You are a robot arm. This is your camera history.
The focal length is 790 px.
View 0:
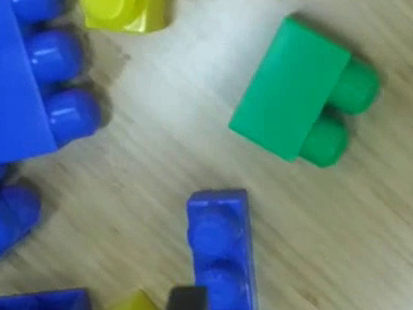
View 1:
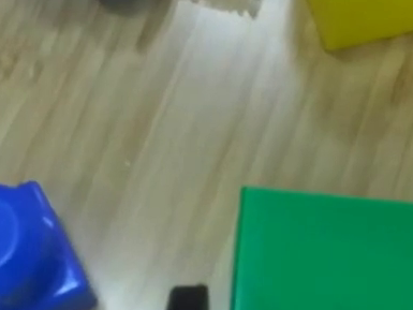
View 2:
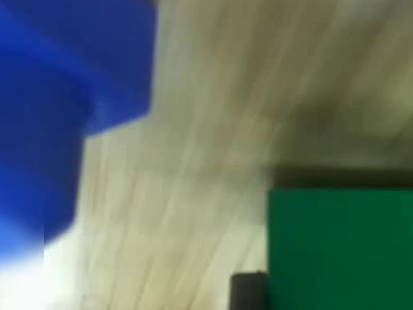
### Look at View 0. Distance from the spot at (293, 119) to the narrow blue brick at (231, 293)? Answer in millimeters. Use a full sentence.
The distance of the narrow blue brick at (231, 293) from the spot at (293, 119) is about 103 mm.

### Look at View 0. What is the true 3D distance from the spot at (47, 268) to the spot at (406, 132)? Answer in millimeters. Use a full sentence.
Taking depth into account, the spot at (47, 268) and the spot at (406, 132) are 231 mm apart.

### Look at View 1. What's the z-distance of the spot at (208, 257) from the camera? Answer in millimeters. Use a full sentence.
The picture puts the spot at (208, 257) at a depth of 211 mm.

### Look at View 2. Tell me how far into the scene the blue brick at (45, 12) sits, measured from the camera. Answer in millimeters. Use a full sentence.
By my estimate, the blue brick at (45, 12) is 100 mm from the camera.

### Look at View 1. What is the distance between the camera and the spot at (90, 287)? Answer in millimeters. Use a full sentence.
From the lens, the spot at (90, 287) is about 200 mm away.

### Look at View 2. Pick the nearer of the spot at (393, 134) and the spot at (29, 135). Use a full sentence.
Checking the spot at (393, 134) against the spot at (29, 135), the one with less depth is the spot at (29, 135).

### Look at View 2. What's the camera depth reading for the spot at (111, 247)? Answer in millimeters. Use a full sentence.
The spot at (111, 247) has a depth from the camera of 202 mm.

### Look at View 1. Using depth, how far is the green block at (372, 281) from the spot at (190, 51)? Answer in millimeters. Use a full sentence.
The green block at (372, 281) and the spot at (190, 51) sit about 98 mm from each other.

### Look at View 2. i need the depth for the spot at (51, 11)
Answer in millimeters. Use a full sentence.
Seen from the camera, the spot at (51, 11) lies at a depth of 101 mm.

